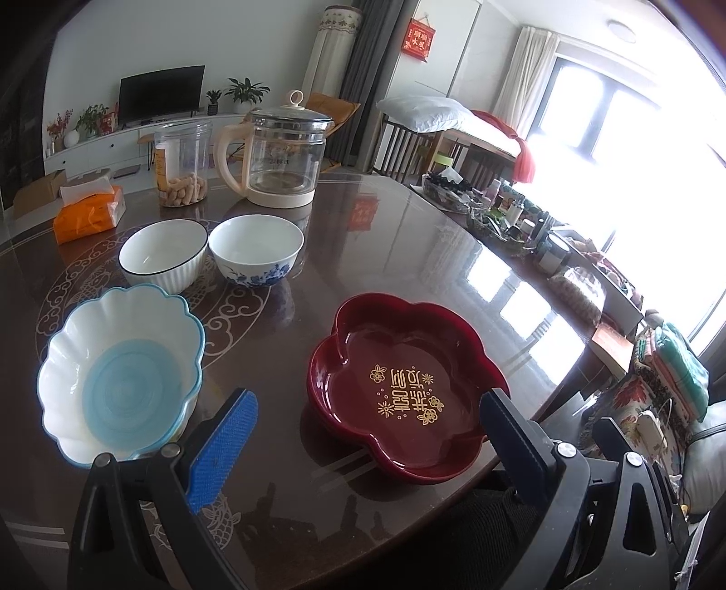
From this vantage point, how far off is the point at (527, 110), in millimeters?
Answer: Estimated at 2107 millimeters.
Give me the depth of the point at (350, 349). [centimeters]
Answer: That's 25.8 centimeters.
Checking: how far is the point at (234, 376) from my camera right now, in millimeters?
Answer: Close to 229 millimeters.
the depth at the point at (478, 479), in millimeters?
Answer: Estimated at 217 millimeters.
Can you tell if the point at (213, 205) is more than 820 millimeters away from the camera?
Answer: nope
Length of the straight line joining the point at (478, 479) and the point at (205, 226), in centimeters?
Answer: I'd say 50.1 centimeters.
